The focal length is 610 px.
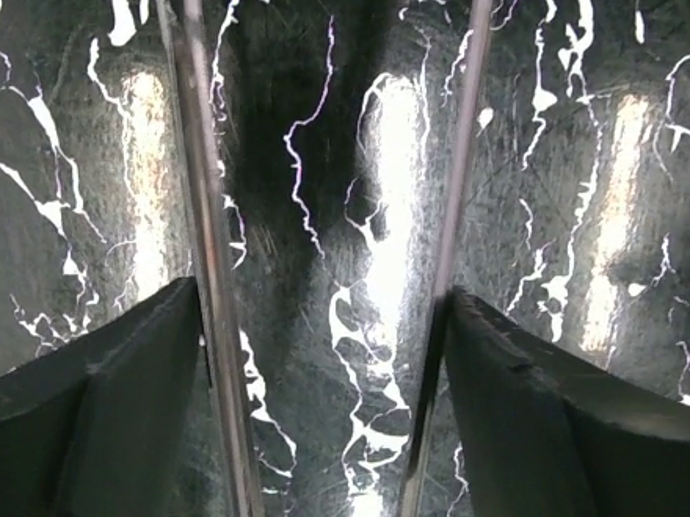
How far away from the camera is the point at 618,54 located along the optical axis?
0.672ft

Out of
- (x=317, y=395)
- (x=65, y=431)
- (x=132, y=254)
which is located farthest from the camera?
(x=317, y=395)

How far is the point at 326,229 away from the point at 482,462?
0.11m

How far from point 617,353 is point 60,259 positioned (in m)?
0.21

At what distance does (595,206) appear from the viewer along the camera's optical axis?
8.72 inches

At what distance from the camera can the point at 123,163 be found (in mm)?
200

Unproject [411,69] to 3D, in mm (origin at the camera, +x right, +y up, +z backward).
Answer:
(22, 63, -200)

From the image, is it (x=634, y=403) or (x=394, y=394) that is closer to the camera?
(x=634, y=403)

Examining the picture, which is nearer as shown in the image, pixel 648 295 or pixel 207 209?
pixel 207 209

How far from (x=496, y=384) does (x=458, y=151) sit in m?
0.12

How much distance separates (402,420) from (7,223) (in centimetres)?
16.1

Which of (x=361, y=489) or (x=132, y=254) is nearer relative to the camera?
(x=132, y=254)

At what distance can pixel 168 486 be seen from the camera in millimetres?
125

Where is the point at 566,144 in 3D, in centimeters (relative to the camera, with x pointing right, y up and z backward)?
(7.8, 4.0, -21.3)

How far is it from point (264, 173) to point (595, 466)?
0.512 feet

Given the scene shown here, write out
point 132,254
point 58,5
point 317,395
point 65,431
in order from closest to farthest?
1. point 65,431
2. point 58,5
3. point 132,254
4. point 317,395

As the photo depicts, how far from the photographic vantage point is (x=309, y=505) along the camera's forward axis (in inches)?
9.86

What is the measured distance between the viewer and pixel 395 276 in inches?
8.77

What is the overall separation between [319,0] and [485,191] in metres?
0.09

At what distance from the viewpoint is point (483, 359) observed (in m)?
0.12

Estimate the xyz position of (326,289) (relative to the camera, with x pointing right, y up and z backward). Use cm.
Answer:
(-0.7, -1.1, -22.1)

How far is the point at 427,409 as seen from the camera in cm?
23.8

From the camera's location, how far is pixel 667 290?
0.23m
